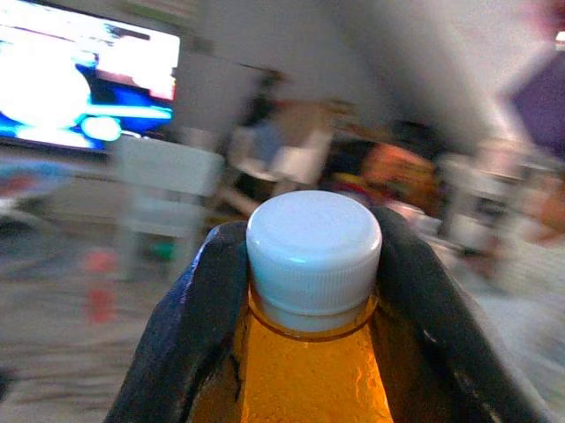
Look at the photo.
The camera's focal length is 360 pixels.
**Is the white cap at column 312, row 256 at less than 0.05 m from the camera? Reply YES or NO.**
NO

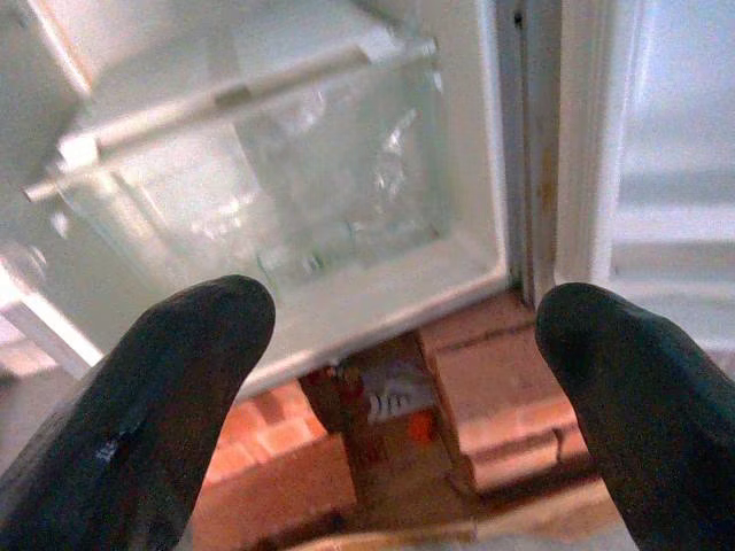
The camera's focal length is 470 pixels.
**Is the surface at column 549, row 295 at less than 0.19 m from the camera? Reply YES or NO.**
YES

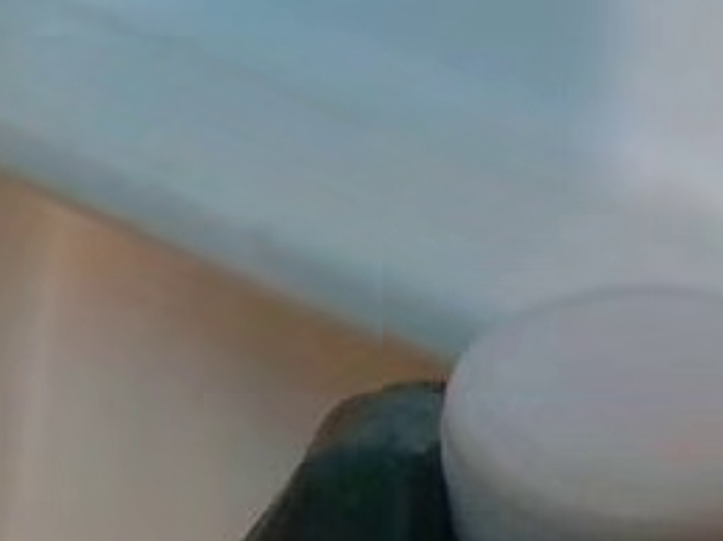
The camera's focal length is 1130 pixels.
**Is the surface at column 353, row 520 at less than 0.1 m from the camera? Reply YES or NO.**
YES

